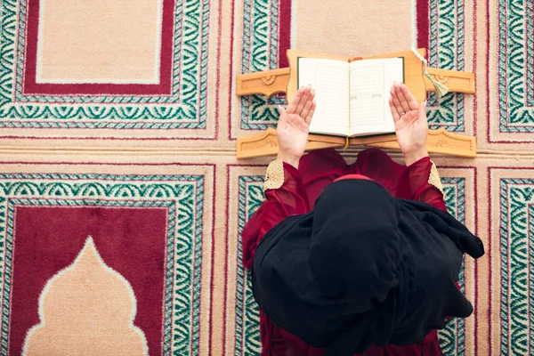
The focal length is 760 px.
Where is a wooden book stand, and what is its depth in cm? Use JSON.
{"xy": [383, 141], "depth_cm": 183.8}
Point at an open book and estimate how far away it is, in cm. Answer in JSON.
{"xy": [351, 94], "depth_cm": 185.2}
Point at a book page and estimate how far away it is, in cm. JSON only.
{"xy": [373, 94], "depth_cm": 183.2}
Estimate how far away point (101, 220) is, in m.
1.977
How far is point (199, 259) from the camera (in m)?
1.959
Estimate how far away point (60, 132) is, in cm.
199.3
